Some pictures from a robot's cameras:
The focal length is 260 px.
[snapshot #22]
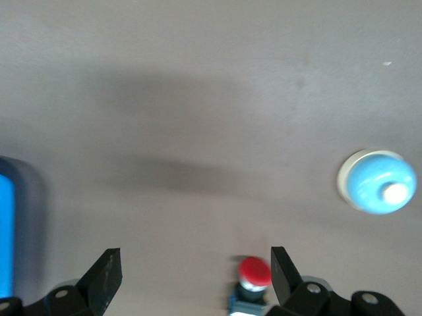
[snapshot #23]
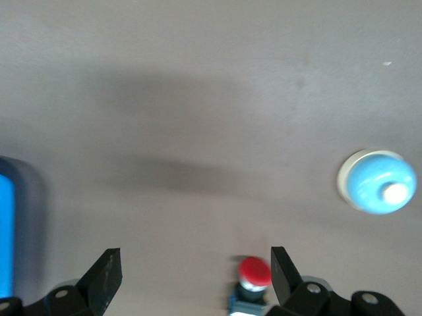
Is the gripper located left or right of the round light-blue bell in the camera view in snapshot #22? left
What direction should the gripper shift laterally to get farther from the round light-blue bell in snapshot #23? left
